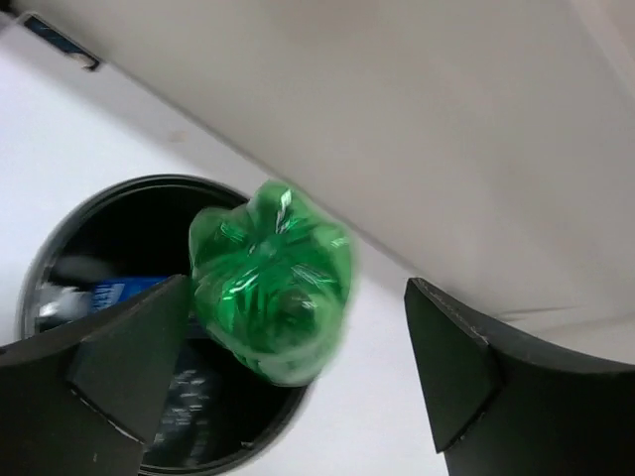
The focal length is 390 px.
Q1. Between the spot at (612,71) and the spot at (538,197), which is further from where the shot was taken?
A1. I'd go with the spot at (538,197).

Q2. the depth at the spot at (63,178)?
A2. Looks like 530 mm.

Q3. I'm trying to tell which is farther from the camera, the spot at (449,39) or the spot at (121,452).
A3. Probably the spot at (449,39).

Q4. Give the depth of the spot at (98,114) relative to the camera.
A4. Around 593 mm.

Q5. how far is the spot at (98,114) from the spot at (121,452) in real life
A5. It comes to 619 mm.

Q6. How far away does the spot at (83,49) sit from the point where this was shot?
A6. It's 613 mm away.

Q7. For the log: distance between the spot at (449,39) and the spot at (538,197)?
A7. 320 mm or so.

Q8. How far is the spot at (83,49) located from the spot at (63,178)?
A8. Close to 235 mm.

